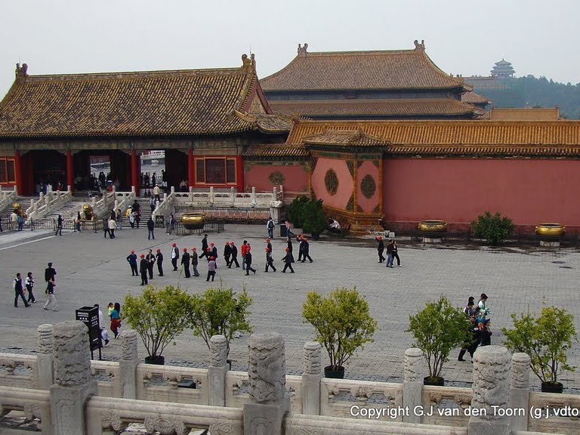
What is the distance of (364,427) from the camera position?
6.95 m

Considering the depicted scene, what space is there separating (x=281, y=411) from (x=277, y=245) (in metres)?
22.7

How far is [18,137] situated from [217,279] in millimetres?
21561

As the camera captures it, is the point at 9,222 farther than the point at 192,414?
Yes

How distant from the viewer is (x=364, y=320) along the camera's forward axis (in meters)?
13.7

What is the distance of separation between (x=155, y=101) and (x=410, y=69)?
22.8 m

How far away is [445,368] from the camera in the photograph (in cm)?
1450

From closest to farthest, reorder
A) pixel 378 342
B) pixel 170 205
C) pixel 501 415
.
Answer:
1. pixel 501 415
2. pixel 378 342
3. pixel 170 205

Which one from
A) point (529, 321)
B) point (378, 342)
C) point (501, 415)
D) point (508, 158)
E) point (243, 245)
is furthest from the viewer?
point (508, 158)

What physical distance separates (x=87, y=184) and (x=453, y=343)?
1360 inches

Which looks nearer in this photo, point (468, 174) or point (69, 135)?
point (468, 174)

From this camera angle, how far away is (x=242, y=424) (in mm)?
7304

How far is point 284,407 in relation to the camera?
24.0 feet

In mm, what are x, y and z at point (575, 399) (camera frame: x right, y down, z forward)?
(4220, 2693, 10568)

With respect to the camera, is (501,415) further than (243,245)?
No

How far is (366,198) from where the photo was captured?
3210 centimetres

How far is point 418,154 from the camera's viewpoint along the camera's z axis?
31775 millimetres

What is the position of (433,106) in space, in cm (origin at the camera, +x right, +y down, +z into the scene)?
(1066, -824, 5363)

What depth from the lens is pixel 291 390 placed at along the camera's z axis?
11.8 meters

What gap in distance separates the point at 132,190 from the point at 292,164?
8.57m

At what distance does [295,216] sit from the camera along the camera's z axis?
3338 centimetres

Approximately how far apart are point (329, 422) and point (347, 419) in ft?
0.63

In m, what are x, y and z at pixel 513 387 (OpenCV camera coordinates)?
(3.33, 2.54, 10.70)
